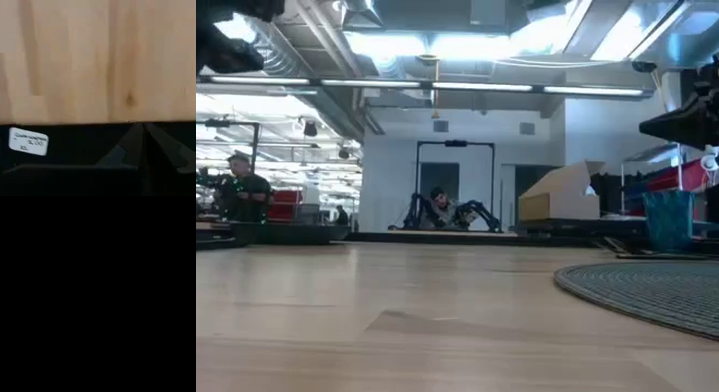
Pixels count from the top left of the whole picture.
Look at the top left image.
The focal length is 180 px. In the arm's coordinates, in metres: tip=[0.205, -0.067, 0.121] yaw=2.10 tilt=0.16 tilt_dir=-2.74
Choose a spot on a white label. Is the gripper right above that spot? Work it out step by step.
White label: at (28, 141)
Going straight down, the gripper lands at: (127, 95)
Offset right in the image ≈ -0.142 m
Offset up in the image ≈ -0.064 m
Image right, in the arm's axes = (cos(yaw), sin(yaw)) = (cos(2.10), sin(2.10)) = (-0.505, 0.863)
Image up, in the arm's axes = (-sin(yaw), cos(yaw)) = (-0.863, -0.505)
Move = offset right × image right + offset up × image up = -0.142 × (-0.505, 0.863) + (-0.064) × (-0.863, -0.505) = (0.127, -0.090) m
New position = tip + move = (0.205, -0.067) + (0.127, -0.090) = (0.332, -0.157) m
Distance to move = √(0.127² + (-0.090)²) = 0.156 m
Lined up (within 0.02 m)? 0.156 ≥ 0.02, so no
